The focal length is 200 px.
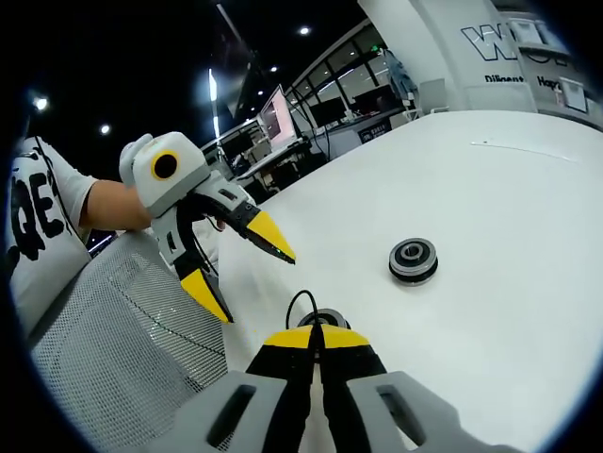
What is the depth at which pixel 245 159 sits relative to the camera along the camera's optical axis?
3432 mm

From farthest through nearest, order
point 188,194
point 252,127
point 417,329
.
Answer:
point 252,127, point 188,194, point 417,329

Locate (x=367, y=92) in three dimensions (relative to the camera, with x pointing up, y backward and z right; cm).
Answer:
(197.5, -223.5, 81.0)

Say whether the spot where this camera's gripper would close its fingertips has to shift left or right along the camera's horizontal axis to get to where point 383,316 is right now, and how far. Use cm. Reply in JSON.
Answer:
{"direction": "right", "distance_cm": 5.3}

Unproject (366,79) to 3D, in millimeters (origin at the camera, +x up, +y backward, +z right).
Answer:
(2568, -2556, 953)

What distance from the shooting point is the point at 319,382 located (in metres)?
0.113

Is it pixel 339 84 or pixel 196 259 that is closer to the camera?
pixel 196 259

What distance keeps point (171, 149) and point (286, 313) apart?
19.0 centimetres

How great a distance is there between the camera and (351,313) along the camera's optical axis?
0.155 m

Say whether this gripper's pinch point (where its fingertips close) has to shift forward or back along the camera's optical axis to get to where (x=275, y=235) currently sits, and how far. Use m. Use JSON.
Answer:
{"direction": "forward", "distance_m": 0.028}

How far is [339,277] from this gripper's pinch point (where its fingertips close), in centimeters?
7.9

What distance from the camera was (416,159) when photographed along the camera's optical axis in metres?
0.363

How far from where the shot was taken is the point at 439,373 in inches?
3.13

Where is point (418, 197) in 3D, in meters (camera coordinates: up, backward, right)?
(0.048, -0.248, 0.151)

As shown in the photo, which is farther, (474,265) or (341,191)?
(341,191)

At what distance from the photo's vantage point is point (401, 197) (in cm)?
27.0

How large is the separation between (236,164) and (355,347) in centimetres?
377.0

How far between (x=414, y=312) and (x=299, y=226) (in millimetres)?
251

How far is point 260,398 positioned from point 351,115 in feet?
7.991

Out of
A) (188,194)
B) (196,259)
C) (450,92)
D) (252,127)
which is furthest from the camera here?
(252,127)

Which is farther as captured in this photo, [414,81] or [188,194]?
[414,81]

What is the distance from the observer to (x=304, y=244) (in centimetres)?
28.7

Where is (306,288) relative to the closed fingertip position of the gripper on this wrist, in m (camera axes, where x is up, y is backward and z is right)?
(0.002, -0.083, -0.008)

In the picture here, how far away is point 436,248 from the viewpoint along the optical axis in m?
0.164

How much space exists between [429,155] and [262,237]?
0.399 meters

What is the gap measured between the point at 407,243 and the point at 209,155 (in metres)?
4.897

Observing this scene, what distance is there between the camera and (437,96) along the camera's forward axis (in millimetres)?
1448
